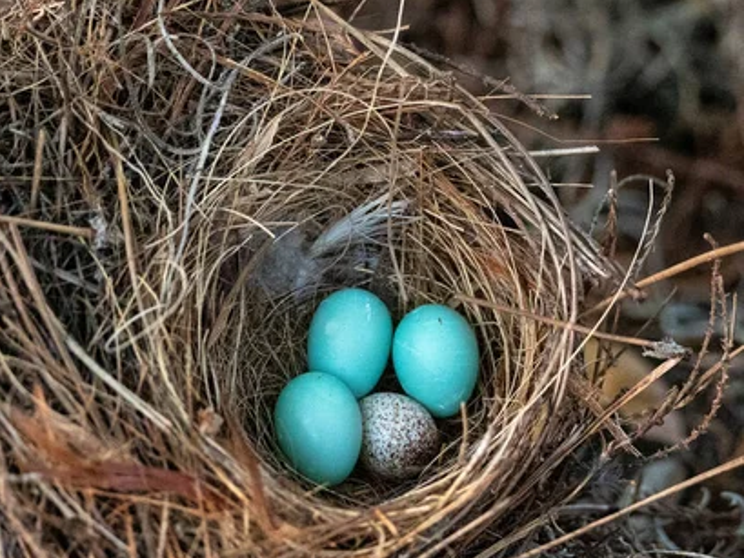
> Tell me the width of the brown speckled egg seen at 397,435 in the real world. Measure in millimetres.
14 millimetres
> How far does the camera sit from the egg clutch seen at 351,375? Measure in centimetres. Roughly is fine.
30 centimetres
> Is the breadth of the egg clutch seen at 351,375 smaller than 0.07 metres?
yes
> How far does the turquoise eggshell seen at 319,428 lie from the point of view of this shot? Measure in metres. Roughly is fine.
0.29 metres
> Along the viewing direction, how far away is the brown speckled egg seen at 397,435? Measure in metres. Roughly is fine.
0.30 metres
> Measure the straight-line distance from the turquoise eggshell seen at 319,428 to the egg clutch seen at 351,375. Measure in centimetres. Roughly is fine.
2 centimetres
